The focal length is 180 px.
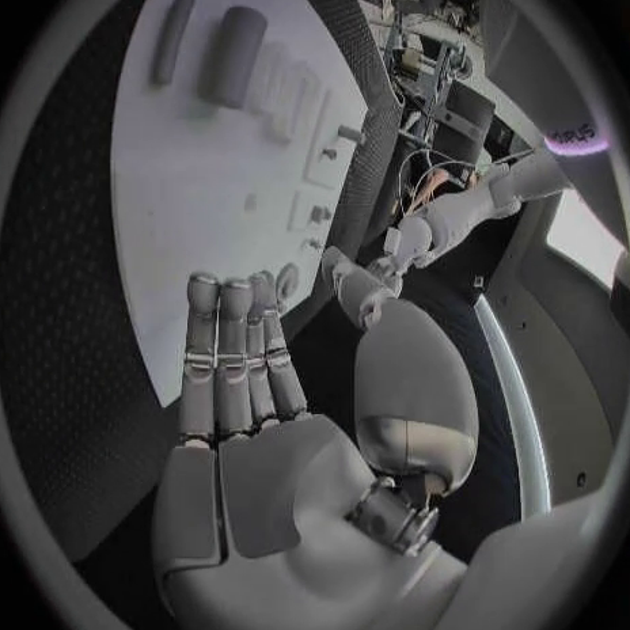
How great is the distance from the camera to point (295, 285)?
344mm

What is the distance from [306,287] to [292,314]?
0.063m

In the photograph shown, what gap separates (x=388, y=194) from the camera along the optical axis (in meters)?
1.243

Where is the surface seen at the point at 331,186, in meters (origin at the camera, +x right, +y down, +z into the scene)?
(0.033, -0.195, 0.313)

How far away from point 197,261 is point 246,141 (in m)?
0.103

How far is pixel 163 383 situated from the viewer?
160 millimetres

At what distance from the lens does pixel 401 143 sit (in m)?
0.983

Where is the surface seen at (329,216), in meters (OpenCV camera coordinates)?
(0.027, -0.144, 0.314)

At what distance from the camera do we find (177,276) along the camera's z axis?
134 mm

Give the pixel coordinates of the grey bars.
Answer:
(235, 56)

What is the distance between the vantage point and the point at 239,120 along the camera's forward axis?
115 mm

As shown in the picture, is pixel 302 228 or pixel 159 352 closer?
pixel 159 352

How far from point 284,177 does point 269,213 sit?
0.138ft

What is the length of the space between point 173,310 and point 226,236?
0.262 ft

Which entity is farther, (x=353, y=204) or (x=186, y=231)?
(x=353, y=204)

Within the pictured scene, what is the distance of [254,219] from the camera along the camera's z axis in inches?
7.69

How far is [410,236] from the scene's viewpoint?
368 millimetres

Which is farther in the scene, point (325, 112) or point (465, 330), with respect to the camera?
point (465, 330)
